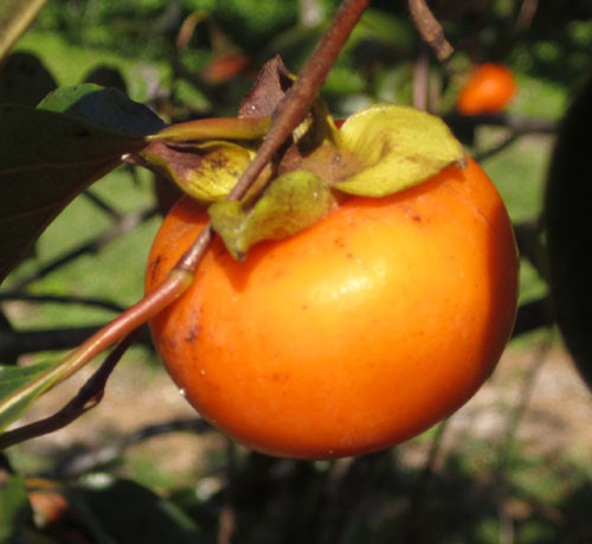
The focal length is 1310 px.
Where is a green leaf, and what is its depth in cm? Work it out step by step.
Location: (394, 148)
Opposite edges: (341, 151), (455, 139)
Size in pixels = √((455 − 341)² + (151 − 139)²) = 115 px
Physical size ≈ 2.2 cm
Distance = focal length × physical size / size in pixels = 1310 × 2.2 / 115 = 25.1 cm
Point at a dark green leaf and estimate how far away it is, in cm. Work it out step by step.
Location: (104, 109)
Opposite edges: (49, 95), (163, 126)
Size in pixels = √((163 − 49)² + (126 − 95)²) = 118 px
Physical size ≈ 2.3 cm
Distance = focal length × physical size / size in pixels = 1310 × 2.3 / 118 = 25.5 cm
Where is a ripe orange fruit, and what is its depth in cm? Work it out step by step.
Location: (345, 319)
Opposite edges: (167, 369), (515, 266)
Size in pixels = √((515 − 167)² + (369 − 266)²) = 363 px
Physical size ≈ 6.6 cm
Distance = focal length × physical size / size in pixels = 1310 × 6.6 / 363 = 23.8 cm
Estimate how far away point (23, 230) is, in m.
0.245
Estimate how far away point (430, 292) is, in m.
0.235
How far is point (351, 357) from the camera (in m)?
0.233
